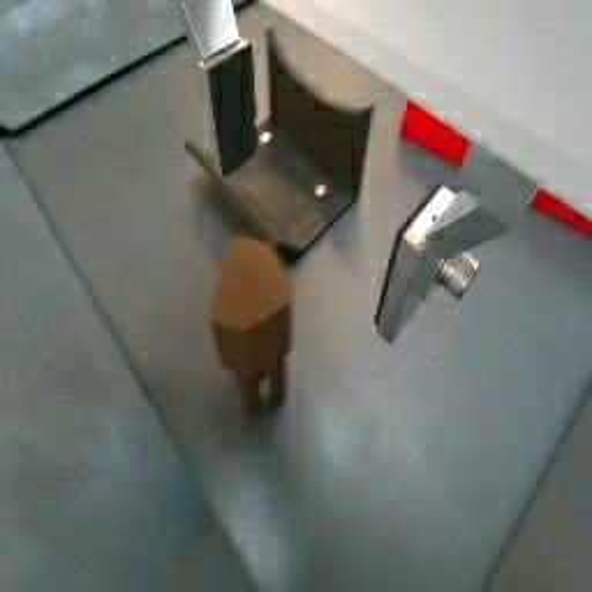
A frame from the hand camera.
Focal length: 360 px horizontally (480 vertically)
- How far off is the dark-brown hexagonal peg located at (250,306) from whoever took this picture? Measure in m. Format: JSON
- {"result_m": 0.172}
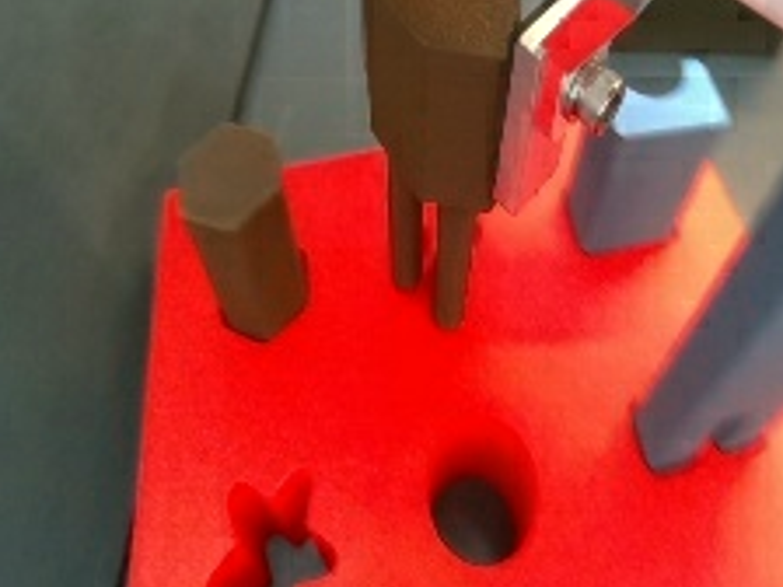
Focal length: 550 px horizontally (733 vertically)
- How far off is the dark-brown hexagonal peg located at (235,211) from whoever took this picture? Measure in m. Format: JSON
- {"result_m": 0.159}
